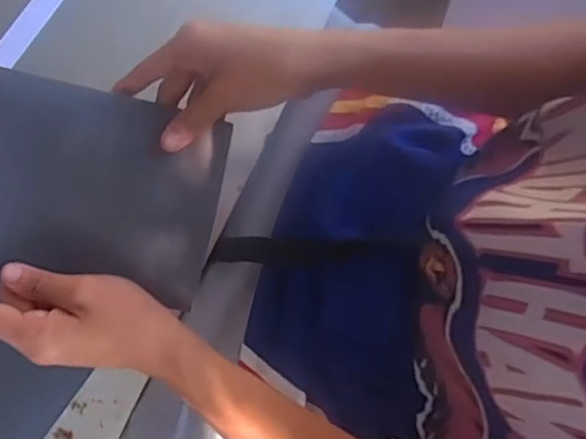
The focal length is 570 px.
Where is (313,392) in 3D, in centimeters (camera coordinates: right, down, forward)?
(0.9, 14.0, 51.7)

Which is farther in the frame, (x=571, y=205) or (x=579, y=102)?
(x=579, y=102)

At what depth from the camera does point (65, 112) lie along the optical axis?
0.362 metres

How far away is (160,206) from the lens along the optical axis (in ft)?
1.287

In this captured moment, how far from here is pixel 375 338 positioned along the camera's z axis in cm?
49.3

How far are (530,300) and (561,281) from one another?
2.0 cm

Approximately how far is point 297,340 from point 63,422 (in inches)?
9.57

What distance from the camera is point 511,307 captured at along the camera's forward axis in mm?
340

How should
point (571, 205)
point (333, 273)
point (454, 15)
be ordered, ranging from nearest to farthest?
point (571, 205), point (333, 273), point (454, 15)

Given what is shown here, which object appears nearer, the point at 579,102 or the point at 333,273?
the point at 579,102

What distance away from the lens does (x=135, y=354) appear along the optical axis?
1.165ft

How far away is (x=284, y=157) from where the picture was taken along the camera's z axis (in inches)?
23.92

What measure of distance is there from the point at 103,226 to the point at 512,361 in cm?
24.7

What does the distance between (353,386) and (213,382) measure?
0.156 meters

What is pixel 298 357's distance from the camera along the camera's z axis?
512mm

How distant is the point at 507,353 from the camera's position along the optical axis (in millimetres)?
333

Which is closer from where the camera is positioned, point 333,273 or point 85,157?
point 85,157

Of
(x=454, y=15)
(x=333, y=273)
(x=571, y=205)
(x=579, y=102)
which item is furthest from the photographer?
(x=454, y=15)

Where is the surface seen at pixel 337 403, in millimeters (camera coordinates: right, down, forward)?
(27, 145, 510)

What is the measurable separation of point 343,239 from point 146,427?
0.260 m

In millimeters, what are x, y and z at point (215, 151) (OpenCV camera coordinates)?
(-56, -48, 398)

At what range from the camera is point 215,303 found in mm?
543

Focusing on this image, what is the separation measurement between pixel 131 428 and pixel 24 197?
28.9 centimetres
